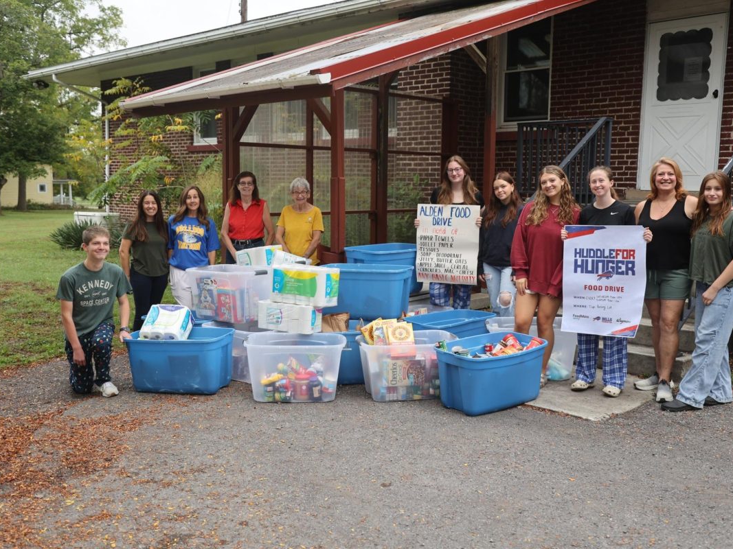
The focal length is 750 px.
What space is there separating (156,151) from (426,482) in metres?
12.8

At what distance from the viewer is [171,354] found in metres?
5.66

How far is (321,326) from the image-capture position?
19.2 ft

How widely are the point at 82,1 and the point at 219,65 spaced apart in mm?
30798

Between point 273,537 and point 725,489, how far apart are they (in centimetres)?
239

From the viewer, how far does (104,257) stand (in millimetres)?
5599

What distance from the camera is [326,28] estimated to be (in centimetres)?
1224

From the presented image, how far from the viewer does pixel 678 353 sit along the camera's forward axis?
19.9ft

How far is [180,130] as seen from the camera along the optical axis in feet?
46.5

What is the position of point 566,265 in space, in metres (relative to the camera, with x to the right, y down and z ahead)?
(1.50, -0.06, 5.58)

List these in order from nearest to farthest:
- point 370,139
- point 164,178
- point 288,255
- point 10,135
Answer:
point 288,255, point 370,139, point 164,178, point 10,135

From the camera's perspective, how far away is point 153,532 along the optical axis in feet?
11.3

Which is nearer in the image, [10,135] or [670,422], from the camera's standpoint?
[670,422]

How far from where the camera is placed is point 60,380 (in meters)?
6.33

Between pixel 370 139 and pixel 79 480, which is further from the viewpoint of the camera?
pixel 370 139

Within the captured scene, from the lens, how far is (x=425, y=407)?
5406mm

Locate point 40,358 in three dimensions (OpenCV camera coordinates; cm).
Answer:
(-308, 80, 712)

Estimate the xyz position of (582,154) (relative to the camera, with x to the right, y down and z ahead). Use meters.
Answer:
(2.53, -1.40, 8.71)

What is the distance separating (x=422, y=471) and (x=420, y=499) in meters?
0.39

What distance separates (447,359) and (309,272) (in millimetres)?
1258

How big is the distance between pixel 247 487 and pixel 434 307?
3481mm

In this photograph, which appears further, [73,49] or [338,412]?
[73,49]

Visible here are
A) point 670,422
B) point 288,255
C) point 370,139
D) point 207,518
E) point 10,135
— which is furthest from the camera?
point 10,135
